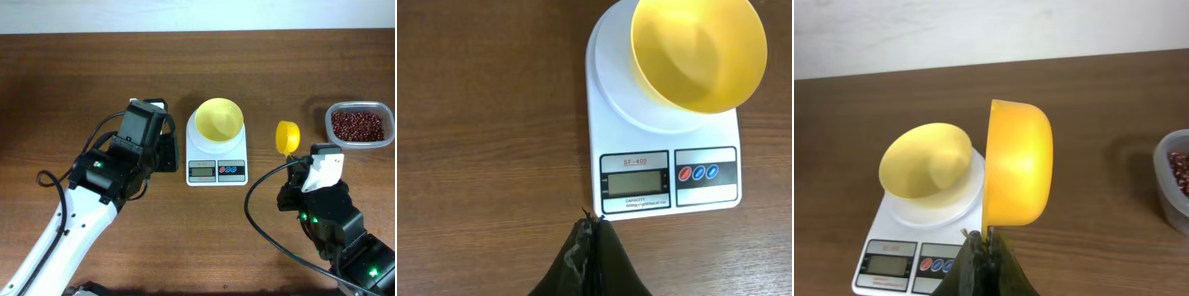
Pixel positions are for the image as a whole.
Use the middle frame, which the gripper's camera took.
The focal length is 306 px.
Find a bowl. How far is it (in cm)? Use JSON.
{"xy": [700, 42], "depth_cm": 29.2}
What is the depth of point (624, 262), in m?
0.067
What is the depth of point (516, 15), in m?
0.307
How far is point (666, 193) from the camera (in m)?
0.294
